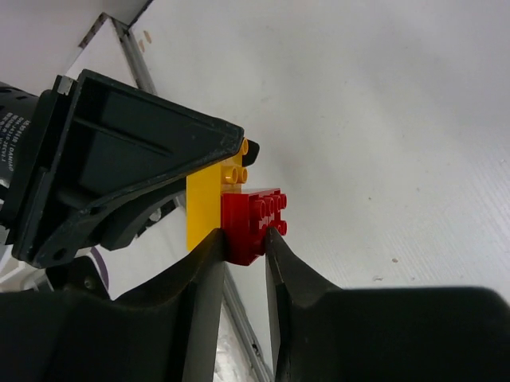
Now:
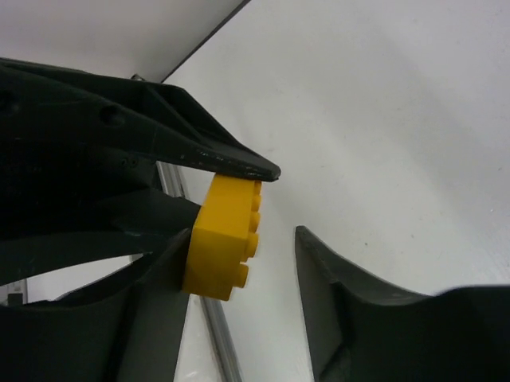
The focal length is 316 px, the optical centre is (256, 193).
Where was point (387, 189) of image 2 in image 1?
[392, 140]
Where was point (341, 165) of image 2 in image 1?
[343, 115]
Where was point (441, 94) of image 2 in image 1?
[456, 28]
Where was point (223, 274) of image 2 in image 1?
moved
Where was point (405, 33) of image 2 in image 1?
out of view
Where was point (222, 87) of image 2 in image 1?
[205, 27]
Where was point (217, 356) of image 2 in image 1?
[229, 307]
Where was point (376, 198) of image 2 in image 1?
[381, 151]
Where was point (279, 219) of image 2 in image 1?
[279, 175]
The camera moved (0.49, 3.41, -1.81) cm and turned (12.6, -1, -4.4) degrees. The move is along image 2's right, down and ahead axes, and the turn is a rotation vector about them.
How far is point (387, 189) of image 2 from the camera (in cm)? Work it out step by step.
Match in image 1: (392, 140)
Lens distortion: small
With the camera's turn undone = (392, 140) rotated by (-12.6, 1, 4.4) degrees = (398, 221)
Parallax in y = 221 - 189 = 32 px
Pixels from centre = 221 - 193 = 28 px
Depth = (focal length * move down - pixels from centre * move ahead) / parallax = (316 * 3.41 - 28 * (-1.81)) / 32 = (1077.56 - (-50.68)) / 32 = 1128.24 / 32 = 35.3 cm
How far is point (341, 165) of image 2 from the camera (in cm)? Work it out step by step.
Match in image 1: (343, 115)
Lens distortion: small
With the camera's turn undone = (343, 115) rotated by (-12.6, 1, 4.4) degrees = (350, 193)
Parallax in y = 193 - 165 = 28 px
Pixels from centre = 193 - 193 = 0 px
Depth = (focal length * move down - pixels from centre * move ahead) / parallax = (316 * 3.41 - 0 * (-1.81)) / 28 = (1077.56 - 0) / 28 = 1077.56 / 28 = 38.5 cm
